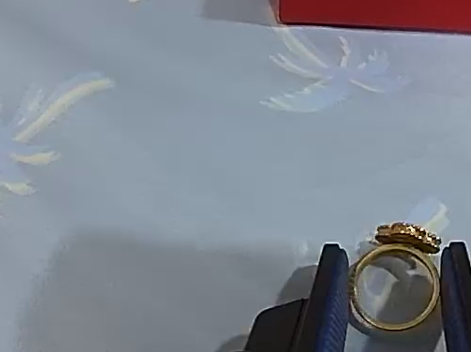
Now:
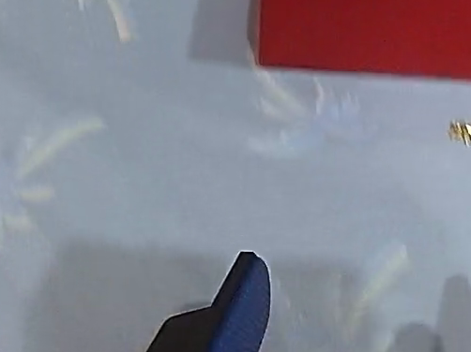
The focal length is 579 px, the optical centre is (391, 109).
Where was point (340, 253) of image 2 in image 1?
[372, 213]
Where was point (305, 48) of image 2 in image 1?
[328, 0]
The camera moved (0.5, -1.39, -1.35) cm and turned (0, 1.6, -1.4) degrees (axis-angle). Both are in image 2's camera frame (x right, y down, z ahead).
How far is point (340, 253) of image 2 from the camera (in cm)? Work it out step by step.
In image 1: (372, 213)
Lens distortion: small
With the camera's turn undone = (372, 213) rotated by (0, -1.6, 1.4) degrees = (353, 212)
Disparity in y = 212 - 253 = -41 px
Pixels from centre = 212 - 109 = 103 px
Depth = (focal length × move down - pixels from centre × move ahead) / disparity = (579 × (-1.39) - 103 × (-1.35)) / (-41) = (-804.81 - (-139.05)) / (-41) = -665.76 / (-41) = 16.2 cm
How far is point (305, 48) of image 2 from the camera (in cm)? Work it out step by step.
In image 1: (328, 0)
Lens distortion: small
With the camera's turn undone = (328, 0) rotated by (0, -1.6, 1.4) degrees = (314, -2)
Disparity in y = -2 - 48 = -50 px
Pixels from centre = -2 - 109 = -111 px
Depth = (focal length × move down - pixels from centre × move ahead) / disparity = (579 × (-1.39) - (-111) × (-1.35)) / (-50) = (-804.81 - 149.85) / (-50) = -954.66 / (-50) = 19.1 cm
